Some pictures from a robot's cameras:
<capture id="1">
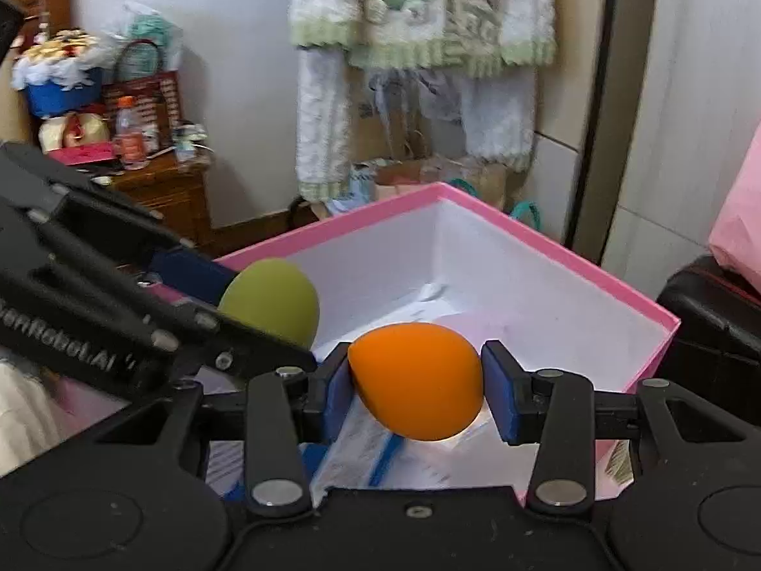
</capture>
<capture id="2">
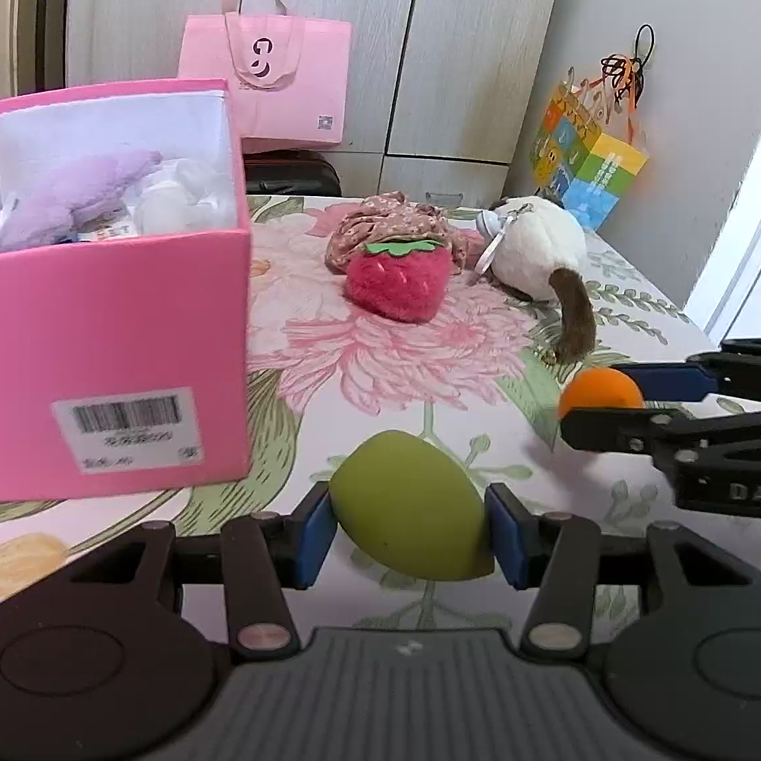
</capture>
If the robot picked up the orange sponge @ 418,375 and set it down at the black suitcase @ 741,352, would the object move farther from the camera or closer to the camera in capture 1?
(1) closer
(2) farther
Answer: (2)
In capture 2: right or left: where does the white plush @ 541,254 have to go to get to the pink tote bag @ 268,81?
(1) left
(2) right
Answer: (1)
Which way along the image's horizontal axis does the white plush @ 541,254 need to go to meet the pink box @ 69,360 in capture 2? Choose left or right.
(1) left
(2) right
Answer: (1)
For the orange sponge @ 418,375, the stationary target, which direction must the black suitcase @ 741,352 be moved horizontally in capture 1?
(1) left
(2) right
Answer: (1)
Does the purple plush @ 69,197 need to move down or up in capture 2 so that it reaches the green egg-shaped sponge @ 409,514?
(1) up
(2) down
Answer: (2)
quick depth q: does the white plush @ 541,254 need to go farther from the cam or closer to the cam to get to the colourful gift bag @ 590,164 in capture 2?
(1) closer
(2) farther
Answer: (2)
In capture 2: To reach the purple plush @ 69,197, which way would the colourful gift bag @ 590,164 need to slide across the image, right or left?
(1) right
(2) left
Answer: (2)
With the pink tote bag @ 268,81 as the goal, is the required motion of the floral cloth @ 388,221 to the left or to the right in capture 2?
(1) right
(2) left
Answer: (2)
